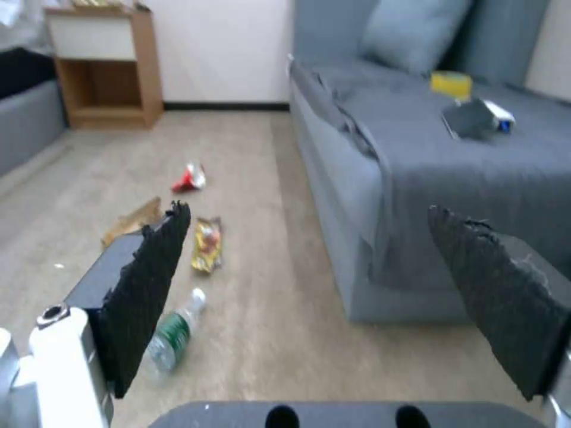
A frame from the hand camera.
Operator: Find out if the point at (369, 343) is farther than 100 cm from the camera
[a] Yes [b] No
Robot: b
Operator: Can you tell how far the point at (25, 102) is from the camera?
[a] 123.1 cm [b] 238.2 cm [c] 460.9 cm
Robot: a
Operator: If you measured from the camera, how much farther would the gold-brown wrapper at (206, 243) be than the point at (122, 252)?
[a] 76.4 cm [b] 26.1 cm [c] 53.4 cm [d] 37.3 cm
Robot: a
